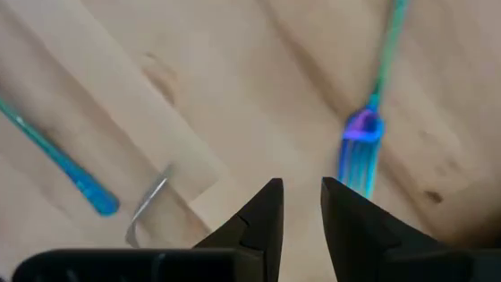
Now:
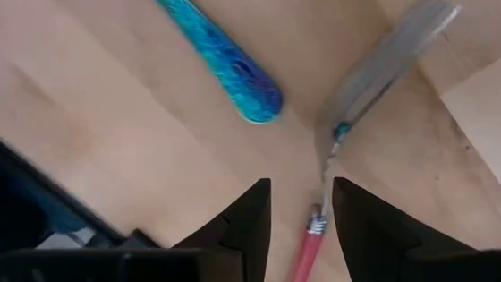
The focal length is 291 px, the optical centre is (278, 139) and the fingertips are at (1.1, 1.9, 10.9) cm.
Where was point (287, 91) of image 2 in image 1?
[120, 200]
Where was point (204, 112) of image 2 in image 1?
[78, 208]
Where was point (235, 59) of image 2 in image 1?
[92, 185]
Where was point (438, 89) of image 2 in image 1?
[186, 200]
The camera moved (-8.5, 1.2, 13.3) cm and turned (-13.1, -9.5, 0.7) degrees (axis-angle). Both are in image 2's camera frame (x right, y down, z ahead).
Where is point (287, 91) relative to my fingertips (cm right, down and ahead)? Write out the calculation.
In image 1: (120, 200)
Lens distortion: small
With the camera's turn undone = (120, 200) rotated by (13.1, 9.5, -0.7) degrees = (181, 132)
Shift in x = 181 - 287 = -106 px
Pixels from centre = 181 - 278 = -97 px
Depth = (focal length * move right - pixels from centre * move ahead) / shift = (291 * (-8.5) - (-97) * 13.3) / (-106) = (-2473.5 - (-1290.1)) / (-106) = -1183.4 / (-106) = 11.2 cm
Right of the camera = (x - centre x) * depth / focal length = (287 - 278) * 11.2 / 291 = 0.3 cm
Down from the camera = (y - centre y) * depth / focal length = (91 - 139) * 11.2 / 291 = -1.8 cm
Offset = (right, down, depth) - fingertips = (0.3, -1.8, 11.2) - (1.1, 1.9, 10.9) = (-0.8, -3.7, 0.3) cm
If I closed now, would that point be between the fingertips? no
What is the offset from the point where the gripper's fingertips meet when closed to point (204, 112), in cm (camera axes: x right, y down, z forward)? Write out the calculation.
In image 1: (78, 208)
Lens distortion: small
With the camera's turn undone = (78, 208) rotated by (13.1, 9.5, -0.7) degrees = (147, 139)
Shift in x = 147 - 204 = -57 px
Pixels from centre = 147 - 278 = -131 px
Depth = (focal length * move right - pixels from centre * move ahead) / shift = (291 * (-8.5) - (-131) * 13.3) / (-57) = (-2473.5 - (-1742.3)) / (-57) = -731.2 / (-57) = 12.8 cm
Right of the camera = (x - centre x) * depth / focal length = (204 - 278) * 12.8 / 291 = -3.3 cm
Down from the camera = (y - centre y) * depth / focal length = (112 - 139) * 12.8 / 291 = -1.2 cm
Offset = (right, down, depth) - fingertips = (-3.3, -1.2, 12.8) - (1.1, 1.9, 10.9) = (-4.4, -3.1, 1.9) cm
If I closed now, would that point be between the fingertips? no
